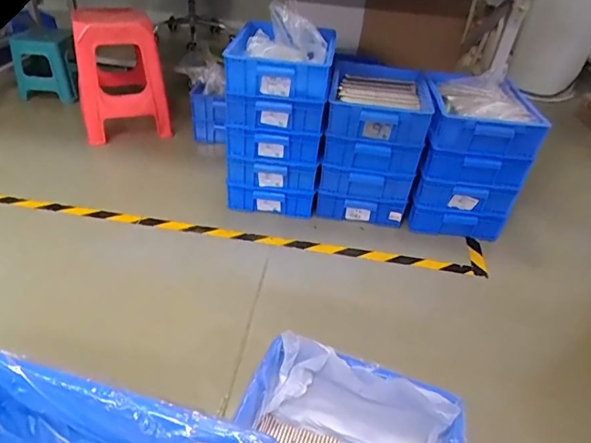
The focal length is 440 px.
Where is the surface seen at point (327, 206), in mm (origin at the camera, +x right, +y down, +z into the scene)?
(102, -50, 1442)

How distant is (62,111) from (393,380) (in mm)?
1805

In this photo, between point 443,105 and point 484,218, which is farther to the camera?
point 484,218

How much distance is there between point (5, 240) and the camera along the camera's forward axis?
49.97 inches

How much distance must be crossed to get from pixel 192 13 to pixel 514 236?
7.166 ft

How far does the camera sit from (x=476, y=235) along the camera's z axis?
1.452 m

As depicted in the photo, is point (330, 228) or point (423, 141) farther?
point (330, 228)

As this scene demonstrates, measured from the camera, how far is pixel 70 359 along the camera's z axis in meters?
1.094

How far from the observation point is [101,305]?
3.825ft

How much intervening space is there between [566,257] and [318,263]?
2.428 feet

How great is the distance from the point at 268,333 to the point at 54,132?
133.5cm

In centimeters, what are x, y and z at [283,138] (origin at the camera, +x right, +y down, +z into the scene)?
(-3.6, -24.1, 129.8)

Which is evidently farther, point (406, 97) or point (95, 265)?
point (406, 97)

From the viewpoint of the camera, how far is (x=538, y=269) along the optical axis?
1.339 metres

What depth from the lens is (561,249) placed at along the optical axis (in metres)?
1.337

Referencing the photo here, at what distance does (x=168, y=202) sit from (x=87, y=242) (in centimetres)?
36.0

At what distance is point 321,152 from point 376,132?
166 millimetres

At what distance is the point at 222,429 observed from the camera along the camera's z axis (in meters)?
0.485

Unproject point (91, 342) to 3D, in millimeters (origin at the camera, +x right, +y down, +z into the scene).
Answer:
(-522, 309, 1111)

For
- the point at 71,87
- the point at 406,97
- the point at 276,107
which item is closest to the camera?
the point at 276,107

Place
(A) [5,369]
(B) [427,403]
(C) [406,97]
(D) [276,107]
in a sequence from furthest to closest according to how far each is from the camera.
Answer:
(C) [406,97]
(D) [276,107]
(B) [427,403]
(A) [5,369]

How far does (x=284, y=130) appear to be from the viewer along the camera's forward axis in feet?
4.194

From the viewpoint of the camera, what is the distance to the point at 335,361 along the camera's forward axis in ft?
2.998
